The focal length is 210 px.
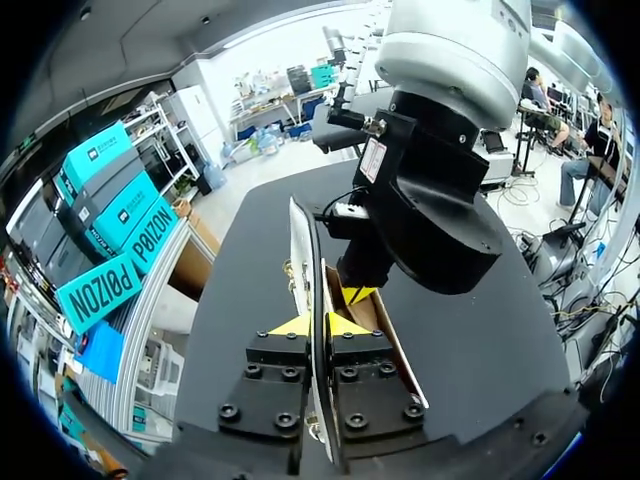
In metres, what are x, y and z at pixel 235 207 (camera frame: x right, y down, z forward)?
(-1.033, -0.378, 2.445)

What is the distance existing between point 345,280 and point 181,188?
369.3 centimetres

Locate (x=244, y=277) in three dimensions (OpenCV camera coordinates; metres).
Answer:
(-0.166, 0.087, 0.444)

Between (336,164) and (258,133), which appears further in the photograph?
(258,133)

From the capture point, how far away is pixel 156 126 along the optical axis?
82.87 inches

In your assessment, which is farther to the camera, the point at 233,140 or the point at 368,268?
the point at 233,140

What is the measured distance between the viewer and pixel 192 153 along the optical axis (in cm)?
291.5

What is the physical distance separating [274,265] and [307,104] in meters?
4.11

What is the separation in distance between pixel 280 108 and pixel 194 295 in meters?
3.92

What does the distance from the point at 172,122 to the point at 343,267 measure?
12.751 feet

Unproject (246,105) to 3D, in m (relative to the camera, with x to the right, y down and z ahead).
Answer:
(-1.556, -2.829, 3.677)

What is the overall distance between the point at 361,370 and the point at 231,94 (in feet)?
16.31

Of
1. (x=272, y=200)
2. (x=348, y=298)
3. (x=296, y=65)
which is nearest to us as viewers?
(x=348, y=298)

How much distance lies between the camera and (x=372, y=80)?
332.7 centimetres

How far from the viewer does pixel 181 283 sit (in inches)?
40.26

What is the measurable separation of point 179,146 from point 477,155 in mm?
3594

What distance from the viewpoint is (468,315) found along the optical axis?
0.25 metres

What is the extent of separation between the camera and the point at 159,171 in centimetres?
230.1

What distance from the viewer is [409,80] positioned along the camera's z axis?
8.5 cm

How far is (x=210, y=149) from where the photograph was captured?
3225 millimetres

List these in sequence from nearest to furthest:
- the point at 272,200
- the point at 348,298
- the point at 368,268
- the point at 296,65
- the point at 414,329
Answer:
the point at 368,268 < the point at 348,298 < the point at 414,329 < the point at 272,200 < the point at 296,65

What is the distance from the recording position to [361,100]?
58.20 inches
